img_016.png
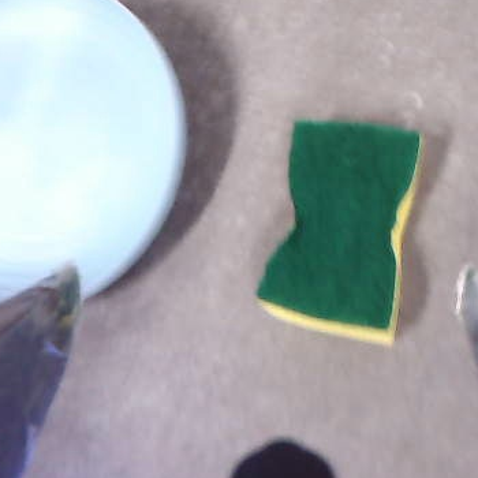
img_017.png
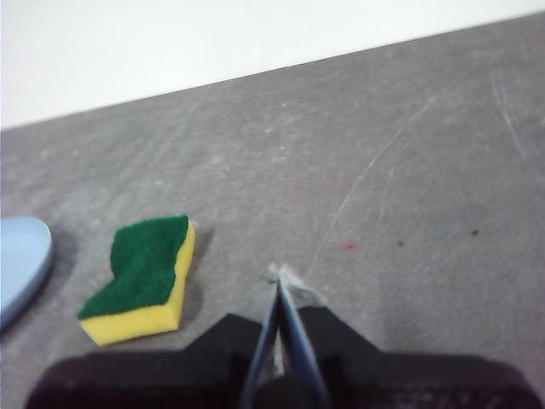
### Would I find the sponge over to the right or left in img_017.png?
left

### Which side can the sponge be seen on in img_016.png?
right

